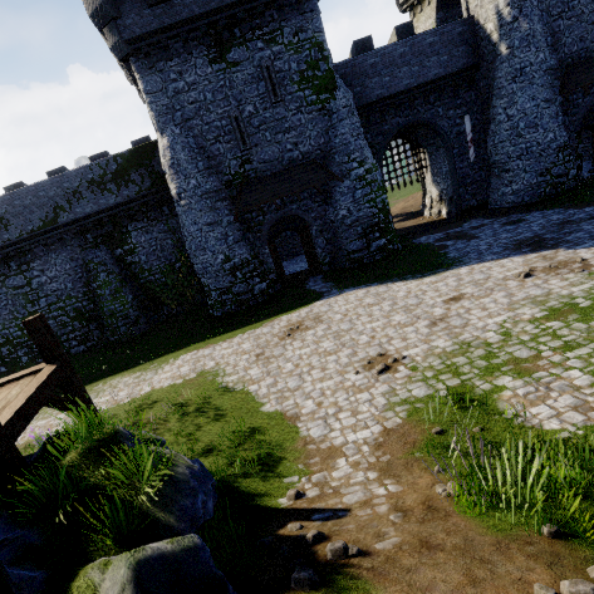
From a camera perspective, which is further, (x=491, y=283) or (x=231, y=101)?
(x=231, y=101)

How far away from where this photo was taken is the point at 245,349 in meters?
16.3

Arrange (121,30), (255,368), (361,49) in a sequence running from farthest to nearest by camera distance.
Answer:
(361,49)
(121,30)
(255,368)

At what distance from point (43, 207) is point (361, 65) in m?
20.6

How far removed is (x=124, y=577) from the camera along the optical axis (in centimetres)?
364

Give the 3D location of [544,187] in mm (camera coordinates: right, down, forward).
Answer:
(14404, -6252, 25789)

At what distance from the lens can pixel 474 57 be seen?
27.1 metres

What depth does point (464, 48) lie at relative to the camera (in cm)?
2680

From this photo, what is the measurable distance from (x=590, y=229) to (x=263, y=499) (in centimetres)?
1742

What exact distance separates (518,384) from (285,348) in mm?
7919

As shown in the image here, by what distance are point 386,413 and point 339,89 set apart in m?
19.2

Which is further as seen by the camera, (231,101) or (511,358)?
(231,101)

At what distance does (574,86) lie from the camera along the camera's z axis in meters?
25.0

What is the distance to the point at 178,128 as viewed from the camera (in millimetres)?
21348

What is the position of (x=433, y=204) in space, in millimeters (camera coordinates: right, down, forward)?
(10160, -6822, 32178)

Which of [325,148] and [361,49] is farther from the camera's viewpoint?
[361,49]

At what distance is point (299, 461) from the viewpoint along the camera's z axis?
29.4 feet

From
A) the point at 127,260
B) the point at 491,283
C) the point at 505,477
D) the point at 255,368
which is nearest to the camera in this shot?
the point at 505,477

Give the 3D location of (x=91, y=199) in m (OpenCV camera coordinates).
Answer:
(-12.27, -5.74, 23.45)

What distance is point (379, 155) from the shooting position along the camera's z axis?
2735cm

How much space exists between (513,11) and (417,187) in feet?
84.1

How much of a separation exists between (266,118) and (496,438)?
1961 cm

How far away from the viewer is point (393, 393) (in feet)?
34.4
